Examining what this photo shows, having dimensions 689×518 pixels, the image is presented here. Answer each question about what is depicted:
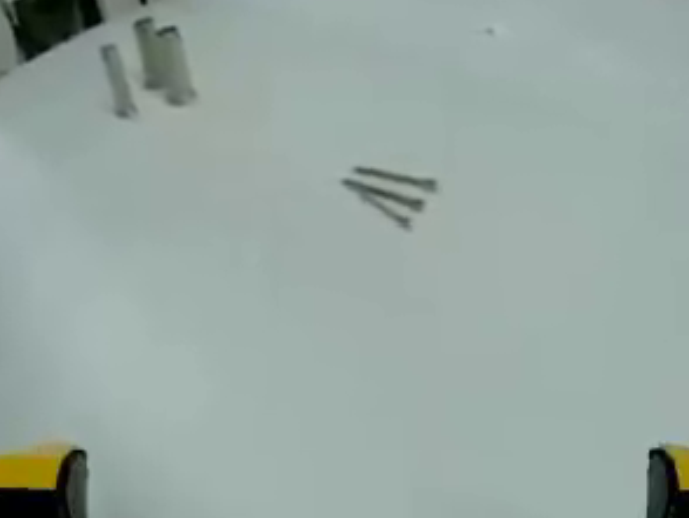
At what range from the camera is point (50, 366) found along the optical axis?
21.8cm

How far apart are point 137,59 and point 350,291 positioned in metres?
0.39

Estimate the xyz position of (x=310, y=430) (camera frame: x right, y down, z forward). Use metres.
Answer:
(-0.014, 0.070, 0.196)

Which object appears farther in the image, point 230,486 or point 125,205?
point 125,205

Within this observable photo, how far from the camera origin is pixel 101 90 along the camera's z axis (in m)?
0.43

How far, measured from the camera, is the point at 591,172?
0.30 metres

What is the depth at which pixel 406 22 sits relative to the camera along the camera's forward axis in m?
0.50

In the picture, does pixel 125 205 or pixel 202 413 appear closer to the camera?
pixel 202 413

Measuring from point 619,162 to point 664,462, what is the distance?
0.30 m

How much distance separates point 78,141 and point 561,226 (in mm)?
367

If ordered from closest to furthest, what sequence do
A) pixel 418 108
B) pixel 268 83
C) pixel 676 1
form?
pixel 418 108, pixel 268 83, pixel 676 1

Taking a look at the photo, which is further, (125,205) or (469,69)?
(469,69)

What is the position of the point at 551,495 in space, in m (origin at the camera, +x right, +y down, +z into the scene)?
(0.080, 0.094, 0.168)

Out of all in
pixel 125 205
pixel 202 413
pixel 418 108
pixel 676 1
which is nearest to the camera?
pixel 202 413

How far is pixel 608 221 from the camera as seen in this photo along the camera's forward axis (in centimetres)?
27.0

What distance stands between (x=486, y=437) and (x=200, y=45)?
1.546ft

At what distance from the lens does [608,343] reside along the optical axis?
8.41 inches

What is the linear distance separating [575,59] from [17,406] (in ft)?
1.75

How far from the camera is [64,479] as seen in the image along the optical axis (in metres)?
0.07

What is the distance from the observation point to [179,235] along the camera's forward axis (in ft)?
0.92

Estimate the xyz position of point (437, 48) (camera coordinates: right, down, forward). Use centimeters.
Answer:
(9.0, -20.4, 44.7)

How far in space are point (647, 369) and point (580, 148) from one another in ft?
0.60

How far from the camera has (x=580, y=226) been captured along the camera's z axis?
270mm
